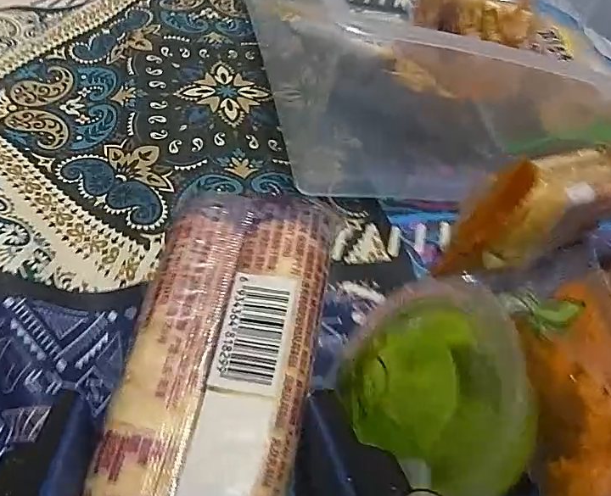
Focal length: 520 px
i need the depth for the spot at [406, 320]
111 mm
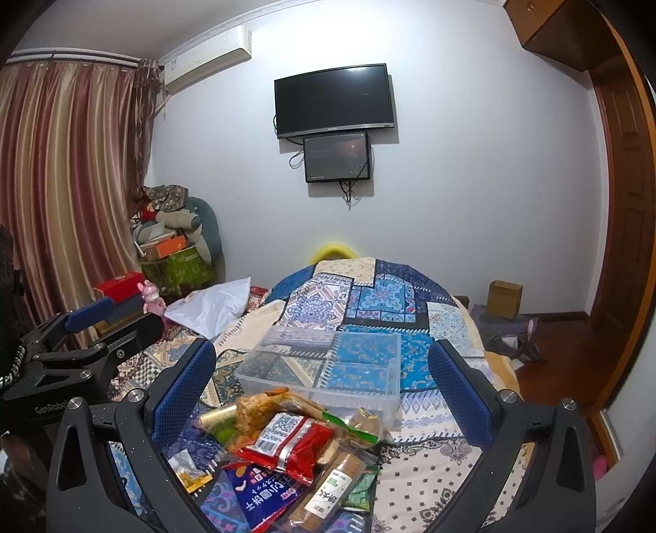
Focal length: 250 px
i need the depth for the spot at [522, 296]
1369 mm
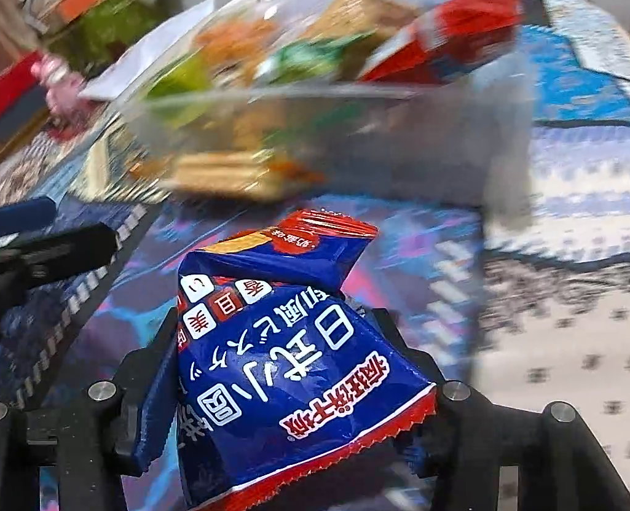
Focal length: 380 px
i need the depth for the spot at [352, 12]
196 mm
